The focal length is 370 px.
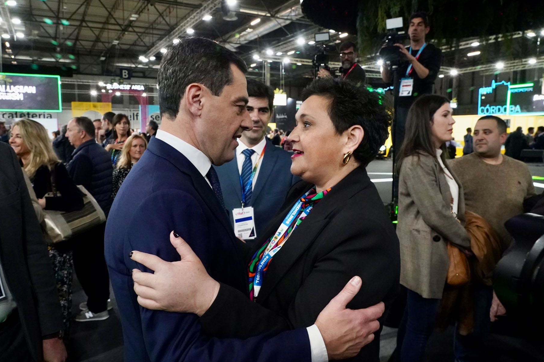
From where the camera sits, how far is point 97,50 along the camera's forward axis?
63.8 feet

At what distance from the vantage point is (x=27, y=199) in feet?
4.48

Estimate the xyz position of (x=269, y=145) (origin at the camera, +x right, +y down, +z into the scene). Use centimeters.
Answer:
(-2, -23, 236)

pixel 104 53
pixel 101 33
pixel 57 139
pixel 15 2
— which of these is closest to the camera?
pixel 57 139

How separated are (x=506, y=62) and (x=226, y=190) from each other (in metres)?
3.22

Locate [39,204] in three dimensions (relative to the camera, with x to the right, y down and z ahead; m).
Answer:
(-1.41, 0.14, 2.18)

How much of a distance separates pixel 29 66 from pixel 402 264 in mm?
13587

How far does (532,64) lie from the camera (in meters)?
6.04

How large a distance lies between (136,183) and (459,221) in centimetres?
184

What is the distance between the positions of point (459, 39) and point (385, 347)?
110 inches

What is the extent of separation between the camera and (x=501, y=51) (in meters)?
3.29

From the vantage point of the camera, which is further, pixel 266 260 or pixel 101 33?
pixel 101 33

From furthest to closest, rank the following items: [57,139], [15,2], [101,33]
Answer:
[101,33]
[15,2]
[57,139]

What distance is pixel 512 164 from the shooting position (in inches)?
98.1

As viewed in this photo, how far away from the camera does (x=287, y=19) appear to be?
11.8 metres

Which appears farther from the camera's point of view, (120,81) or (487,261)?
(120,81)

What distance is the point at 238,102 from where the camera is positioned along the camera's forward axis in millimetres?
1104

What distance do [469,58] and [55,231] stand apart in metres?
5.42

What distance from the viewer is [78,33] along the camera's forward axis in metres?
15.8

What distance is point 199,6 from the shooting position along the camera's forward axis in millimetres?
12444

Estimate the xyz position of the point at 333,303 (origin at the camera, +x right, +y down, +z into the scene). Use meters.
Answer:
(0.16, 0.31, 0.93)

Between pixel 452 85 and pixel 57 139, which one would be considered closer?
pixel 57 139

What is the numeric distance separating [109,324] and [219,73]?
3.04 meters
